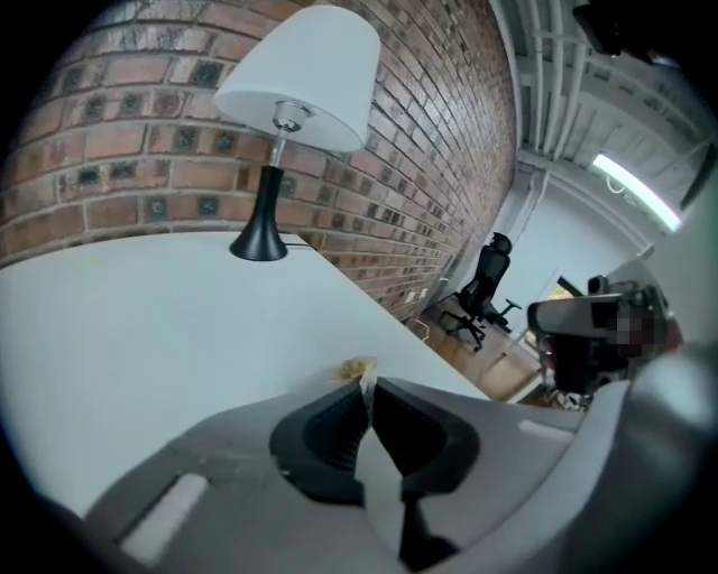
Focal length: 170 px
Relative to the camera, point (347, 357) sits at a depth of 14.9 cm.
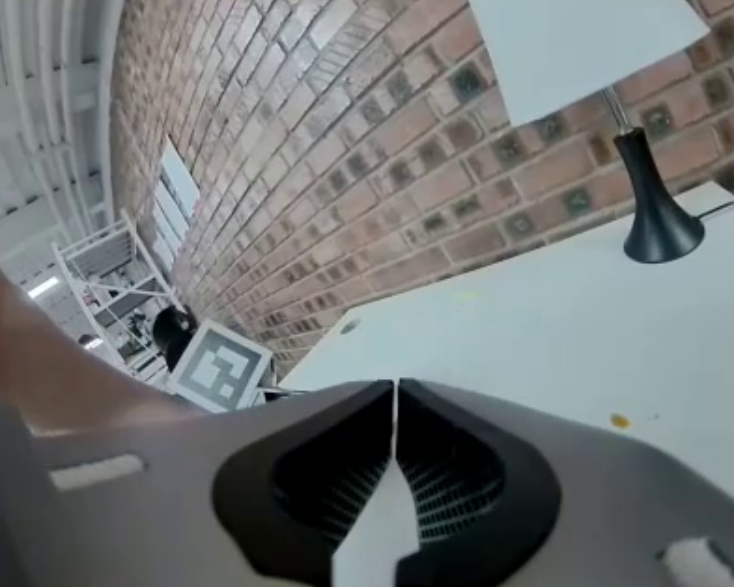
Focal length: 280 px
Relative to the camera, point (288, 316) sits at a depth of 107.5 cm.
